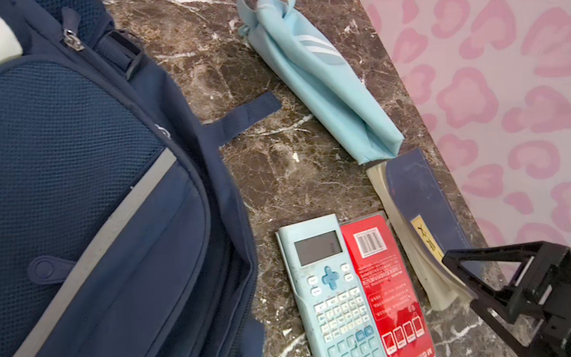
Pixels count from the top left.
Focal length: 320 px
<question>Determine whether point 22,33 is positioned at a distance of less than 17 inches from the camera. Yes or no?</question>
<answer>Yes</answer>
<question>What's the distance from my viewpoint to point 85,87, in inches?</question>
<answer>7.4 inches</answer>
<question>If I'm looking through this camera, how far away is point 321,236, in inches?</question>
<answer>13.6 inches</answer>
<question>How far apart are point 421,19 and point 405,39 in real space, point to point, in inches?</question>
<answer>1.4 inches</answer>
